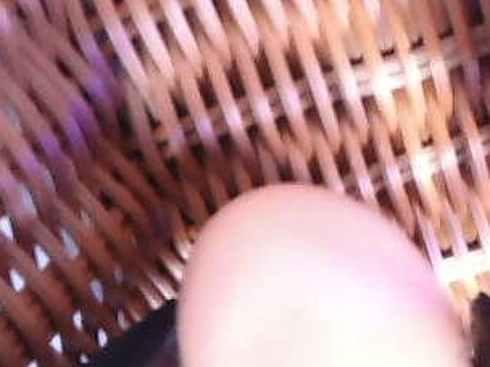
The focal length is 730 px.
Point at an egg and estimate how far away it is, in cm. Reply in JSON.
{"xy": [326, 353], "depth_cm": 10.1}
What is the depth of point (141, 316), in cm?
13.0
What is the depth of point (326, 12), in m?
0.121
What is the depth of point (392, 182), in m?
0.134
